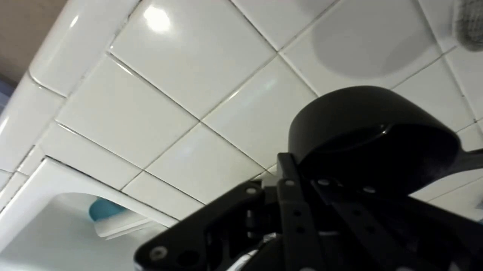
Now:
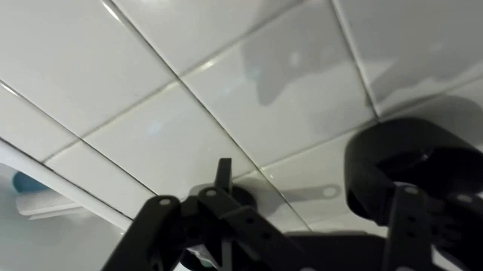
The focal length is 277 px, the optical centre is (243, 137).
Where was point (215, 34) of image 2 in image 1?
[216, 91]
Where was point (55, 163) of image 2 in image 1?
[128, 190]
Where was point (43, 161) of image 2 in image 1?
[121, 189]
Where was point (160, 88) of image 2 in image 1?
[190, 129]
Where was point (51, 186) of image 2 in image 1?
[128, 207]
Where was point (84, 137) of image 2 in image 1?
[145, 168]
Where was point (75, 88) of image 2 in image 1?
[137, 138]
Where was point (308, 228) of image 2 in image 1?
hidden
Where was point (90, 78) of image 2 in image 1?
[145, 131]
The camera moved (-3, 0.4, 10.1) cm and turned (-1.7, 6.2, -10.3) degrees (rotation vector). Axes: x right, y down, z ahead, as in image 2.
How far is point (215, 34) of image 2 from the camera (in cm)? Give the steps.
Match in image 1: (216, 91)
Lens distortion: small
With the camera's turn undone = (216, 91) rotated by (1.7, -6.2, 10.3) degrees = (195, 75)
Parallax in y = 75 − 34 = 41 px
Pixels from centre = 75 − 137 = -62 px
Depth = (focal length × move down − pixels from centre × move ahead) ÷ parallax = (277 × 0.4 − (-62) × 10.1) ÷ 41 = (110.8 − (-626.2)) ÷ 41 = 737 ÷ 41 = 18.0 cm
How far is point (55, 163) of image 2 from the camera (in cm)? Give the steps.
Match in image 1: (128, 190)
Lens distortion: small
With the camera's turn undone = (128, 190) rotated by (1.7, -6.2, 10.3) degrees = (84, 159)
Parallax in x = 84 − 55 = 29 px
Pixels from centre = 84 − 243 = -159 px
Depth = (focal length × move right − pixels from centre × move ahead) ÷ parallax = (277 × (-3) − (-159) × 10.1) ÷ 29 = (-831 − (-1605.9)) ÷ 29 = 774.9 ÷ 29 = 26.7 cm
